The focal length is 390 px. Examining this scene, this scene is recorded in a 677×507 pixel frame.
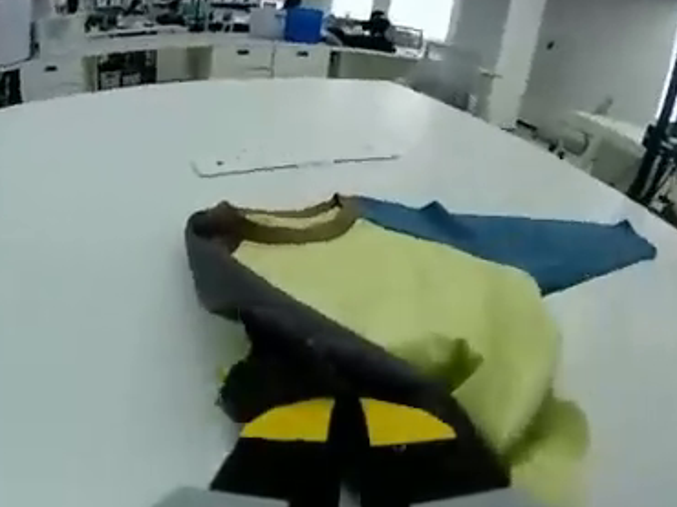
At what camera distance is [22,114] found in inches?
23.19

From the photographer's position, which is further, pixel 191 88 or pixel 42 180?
pixel 191 88

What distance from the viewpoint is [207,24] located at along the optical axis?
4.594 metres

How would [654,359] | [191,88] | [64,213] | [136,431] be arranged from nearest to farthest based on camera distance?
[136,431] → [654,359] → [64,213] → [191,88]

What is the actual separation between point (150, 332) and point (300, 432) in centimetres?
17.5

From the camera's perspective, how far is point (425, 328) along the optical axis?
0.251m

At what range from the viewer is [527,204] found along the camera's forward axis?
1.591 feet

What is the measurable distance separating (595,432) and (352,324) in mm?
185

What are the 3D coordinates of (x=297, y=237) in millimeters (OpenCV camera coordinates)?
(-35, -14, 327)

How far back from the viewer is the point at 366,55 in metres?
2.646

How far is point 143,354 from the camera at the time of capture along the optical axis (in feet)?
0.690

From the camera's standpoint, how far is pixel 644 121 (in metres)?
3.213

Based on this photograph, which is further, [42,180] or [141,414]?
[42,180]

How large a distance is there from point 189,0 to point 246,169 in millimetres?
5661

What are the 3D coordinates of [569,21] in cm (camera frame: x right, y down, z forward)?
(295.8, -293.1, 359.8)

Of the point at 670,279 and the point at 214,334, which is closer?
the point at 214,334

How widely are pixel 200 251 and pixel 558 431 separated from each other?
0.257m

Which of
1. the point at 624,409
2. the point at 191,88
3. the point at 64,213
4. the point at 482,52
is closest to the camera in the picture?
the point at 624,409

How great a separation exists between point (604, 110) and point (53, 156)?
3602mm

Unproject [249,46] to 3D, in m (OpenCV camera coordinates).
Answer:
(-0.535, -1.228, 2.028)

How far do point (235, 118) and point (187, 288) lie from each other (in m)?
0.448

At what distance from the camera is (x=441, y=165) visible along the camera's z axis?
0.555 metres

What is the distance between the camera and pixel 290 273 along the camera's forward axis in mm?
288
